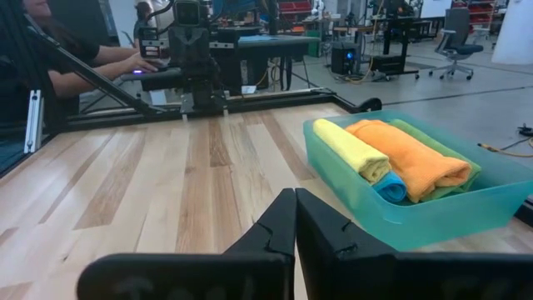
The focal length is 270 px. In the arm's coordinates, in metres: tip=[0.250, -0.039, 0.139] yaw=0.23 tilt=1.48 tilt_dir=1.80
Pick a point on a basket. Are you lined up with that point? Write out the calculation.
Basket: pixel (433, 218)
Where the gripper would land if lowered vertically: below the picture
Gap right in the picture ≈ 0.159 m
Gap up in the picture ≈ 0.129 m
Picture right, in the arm's axes = (cos(yaw), sin(yaw)) = (cos(0.23), sin(0.23)) = (0.974, 0.228)
Picture up, in the arm's axes = (-sin(yaw), cos(yaw)) = (-0.228, 0.974)
Move = gap right · picture right + gap up · picture up = 0.159 · (0.974, 0.228) + 0.129 · (-0.228, 0.974) = (0.125, 0.162) m
New position = tip + move = (0.250, -0.039) + (0.125, 0.162) = (0.375, 0.123) m
Distance to move = √(0.125² + 0.162²) = 0.205 m
Lined up (within 0.02 m)? 0.205 ≥ 0.02, so no
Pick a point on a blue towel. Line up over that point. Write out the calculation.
Blue towel: pixel (391, 189)
Where the gripper would land if lowered vertically: below the picture
Gap right in the picture ≈ 0.145 m
Gap up in the picture ≈ 0.197 m
Picture right, in the arm's axes = (cos(yaw), sin(yaw)) = (cos(0.23), sin(0.23)) = (0.974, 0.228)
Picture up, in the arm's axes = (-sin(yaw), cos(yaw)) = (-0.228, 0.974)
Move = gap right · picture right + gap up · picture up = 0.145 · (0.974, 0.228) + 0.197 · (-0.228, 0.974) = (0.096, 0.225) m
New position = tip + move = (0.250, -0.039) + (0.096, 0.225) = (0.346, 0.186) m
Distance to move = √(0.096² + 0.225²) = 0.245 m
Lined up to begin with (within 0.02 m)? 0.245 ≥ 0.02, so no
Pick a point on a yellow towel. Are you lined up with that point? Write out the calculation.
Yellow towel: pixel (354, 150)
Where the gripper would land if lowered vertically: below the picture
Gap right in the picture ≈ 0.103 m
Gap up in the picture ≈ 0.234 m
Picture right, in the arm's axes = (cos(yaw), sin(yaw)) = (cos(0.23), sin(0.23)) = (0.974, 0.228)
Picture up, in the arm's axes = (-sin(yaw), cos(yaw)) = (-0.228, 0.974)
Move = gap right · picture right + gap up · picture up = 0.103 · (0.974, 0.228) + 0.234 · (-0.228, 0.974) = (0.047, 0.251) m
New position = tip + move = (0.250, -0.039) + (0.047, 0.251) = (0.297, 0.212) m
Distance to move = √(0.047² + 0.251²) = 0.255 m
Lined up (within 0.02 m)? 0.255 ≥ 0.02, so no
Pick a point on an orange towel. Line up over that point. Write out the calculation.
Orange towel: pixel (412, 154)
Where the gripper would land if lowered vertically: below the picture
Gap right in the picture ≈ 0.185 m
Gap up in the picture ≈ 0.239 m
Picture right, in the arm's axes = (cos(yaw), sin(yaw)) = (cos(0.23), sin(0.23)) = (0.974, 0.228)
Picture up, in the arm's axes = (-sin(yaw), cos(yaw)) = (-0.228, 0.974)
Move = gap right · picture right + gap up · picture up = 0.185 · (0.974, 0.228) + 0.239 · (-0.228, 0.974) = (0.126, 0.275) m
New position = tip + move = (0.250, -0.039) + (0.126, 0.275) = (0.376, 0.236) m
Distance to move = √(0.126² + 0.275²) = 0.302 m
Lined up to begin with (within 0.02 m)? 0.302 ≥ 0.02, so no
